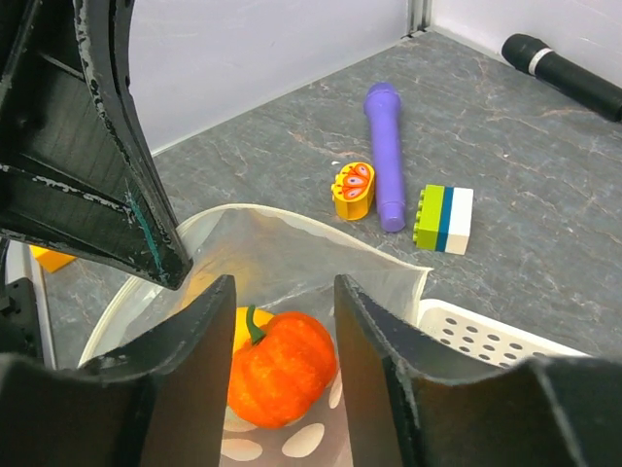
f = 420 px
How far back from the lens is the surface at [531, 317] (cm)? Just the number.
38.2

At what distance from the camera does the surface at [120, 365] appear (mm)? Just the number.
70

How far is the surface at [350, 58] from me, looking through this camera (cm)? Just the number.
71.2

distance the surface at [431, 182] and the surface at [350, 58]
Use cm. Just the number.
32.3

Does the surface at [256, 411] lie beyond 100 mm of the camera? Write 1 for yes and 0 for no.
1

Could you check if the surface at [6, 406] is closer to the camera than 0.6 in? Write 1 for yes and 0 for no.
0

